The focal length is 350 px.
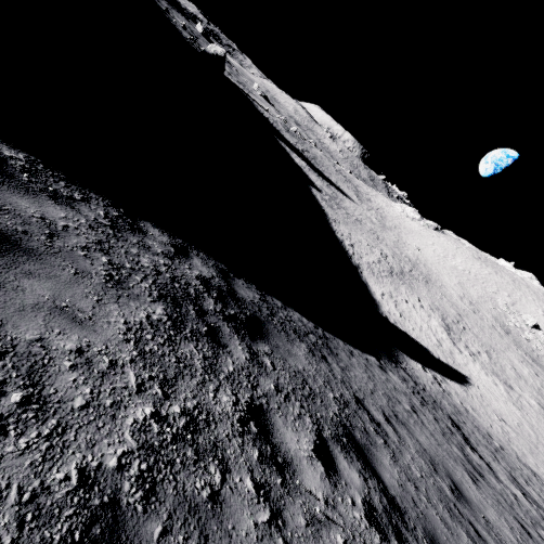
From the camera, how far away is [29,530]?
62.2 inches

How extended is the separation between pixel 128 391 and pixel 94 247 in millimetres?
2120

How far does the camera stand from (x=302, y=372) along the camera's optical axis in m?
5.96

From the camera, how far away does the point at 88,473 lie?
77.9 inches

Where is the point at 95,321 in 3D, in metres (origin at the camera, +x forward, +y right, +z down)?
(3.11, -1.55, 0.45)

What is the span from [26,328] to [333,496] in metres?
3.22

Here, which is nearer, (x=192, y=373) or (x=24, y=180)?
(x=192, y=373)

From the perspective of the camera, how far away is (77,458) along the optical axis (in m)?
2.00

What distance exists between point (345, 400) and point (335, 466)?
8.41 feet

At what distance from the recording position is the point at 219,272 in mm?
7144

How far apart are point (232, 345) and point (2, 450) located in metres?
3.12

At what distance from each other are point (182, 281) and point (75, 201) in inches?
69.3

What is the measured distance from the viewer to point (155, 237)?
19.5ft

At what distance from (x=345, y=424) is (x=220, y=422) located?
2.92 m

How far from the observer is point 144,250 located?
203 inches

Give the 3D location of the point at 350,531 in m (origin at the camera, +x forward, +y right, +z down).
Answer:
(3.21, 0.76, 2.52)

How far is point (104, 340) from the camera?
2.98 meters

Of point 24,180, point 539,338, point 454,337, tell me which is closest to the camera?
point 24,180

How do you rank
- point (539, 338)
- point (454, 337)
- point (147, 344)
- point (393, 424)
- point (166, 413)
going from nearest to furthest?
point (166, 413), point (147, 344), point (393, 424), point (454, 337), point (539, 338)

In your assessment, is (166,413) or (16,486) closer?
(16,486)

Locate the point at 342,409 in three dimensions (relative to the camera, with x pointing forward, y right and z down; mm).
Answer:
(5948, 1258, 2430)

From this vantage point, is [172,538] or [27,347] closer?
[172,538]

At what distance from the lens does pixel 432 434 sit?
33.2ft
